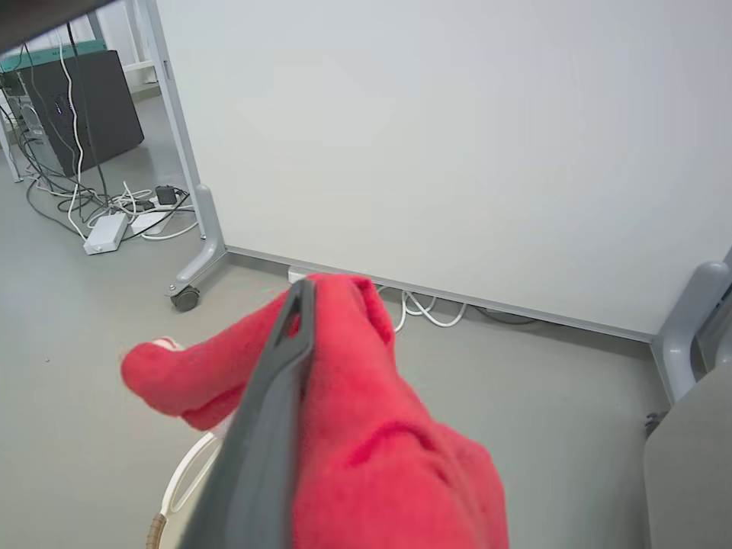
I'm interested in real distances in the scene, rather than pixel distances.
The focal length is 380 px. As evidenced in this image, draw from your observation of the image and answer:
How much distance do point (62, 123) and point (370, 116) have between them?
61.22 inches

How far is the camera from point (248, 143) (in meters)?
0.734

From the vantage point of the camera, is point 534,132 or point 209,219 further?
point 209,219

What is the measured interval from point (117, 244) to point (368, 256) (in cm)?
81.6

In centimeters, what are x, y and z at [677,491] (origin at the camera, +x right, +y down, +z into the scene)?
(31.0, 21.6, 39.0)

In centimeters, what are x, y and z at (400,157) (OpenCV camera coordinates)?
(5.9, -20.3, 65.4)

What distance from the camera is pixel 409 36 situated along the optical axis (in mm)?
545

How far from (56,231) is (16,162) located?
0.739m

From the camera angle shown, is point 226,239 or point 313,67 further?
point 226,239

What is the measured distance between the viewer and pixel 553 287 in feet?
2.313

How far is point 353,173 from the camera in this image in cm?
70.0

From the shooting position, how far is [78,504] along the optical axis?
499 mm

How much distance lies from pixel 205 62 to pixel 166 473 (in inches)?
28.51

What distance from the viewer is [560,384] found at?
0.709m

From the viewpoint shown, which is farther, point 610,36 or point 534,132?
point 534,132

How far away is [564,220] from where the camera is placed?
63.2cm

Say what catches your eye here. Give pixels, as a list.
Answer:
- cloth (383, 441)

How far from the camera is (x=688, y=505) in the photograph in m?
0.364
